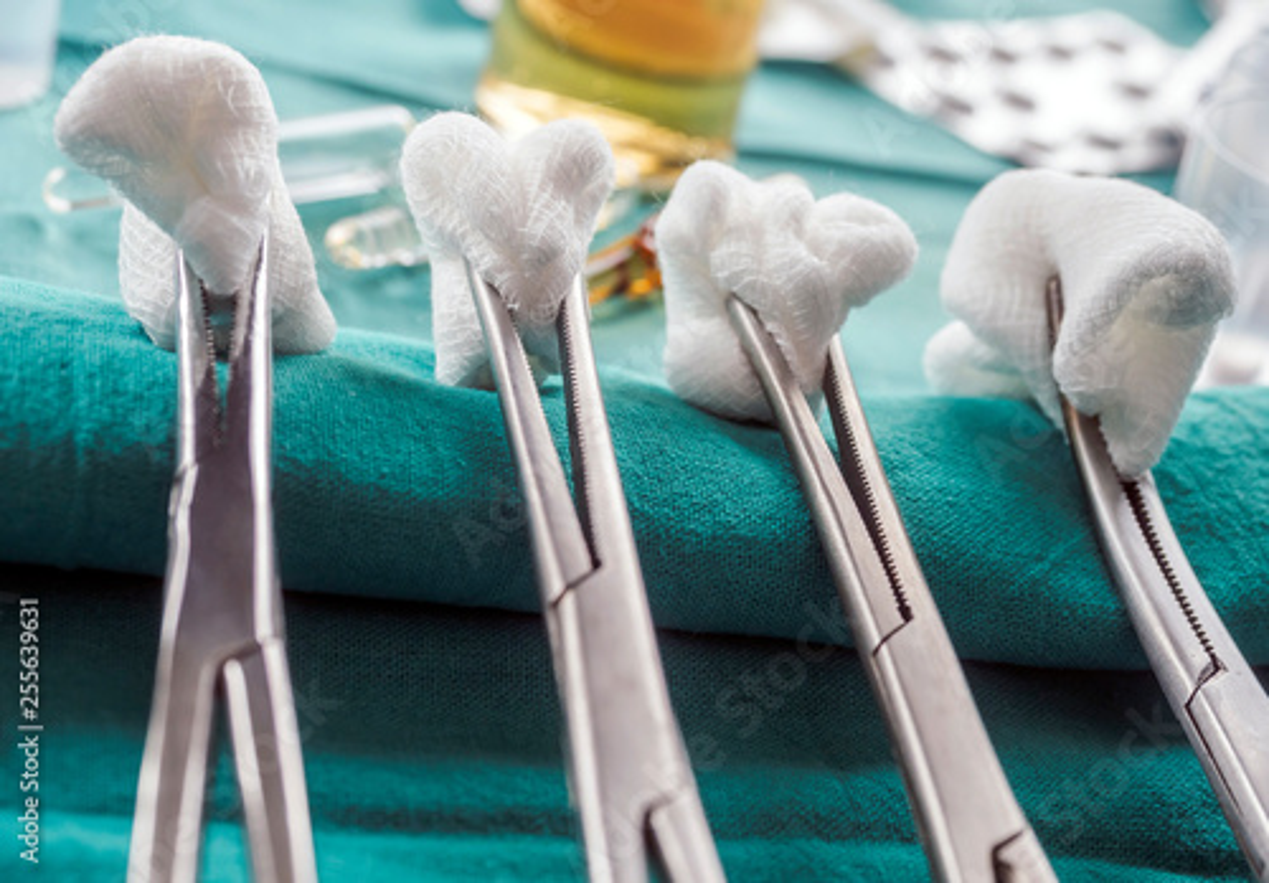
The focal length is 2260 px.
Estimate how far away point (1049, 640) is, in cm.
26.4
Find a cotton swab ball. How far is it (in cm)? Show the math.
Pixel: (194, 181)
Edge pixels: (120, 46), (290, 351)
Size in the image = √((290 - 120)² + (351 - 46)²) = 349 px
Real size ≈ 3.6 cm
Distance from the camera = focal length · real size / size in the image = 2260 · 3.6 / 349 = 23.3 cm
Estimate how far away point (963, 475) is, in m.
0.272
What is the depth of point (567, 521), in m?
0.225
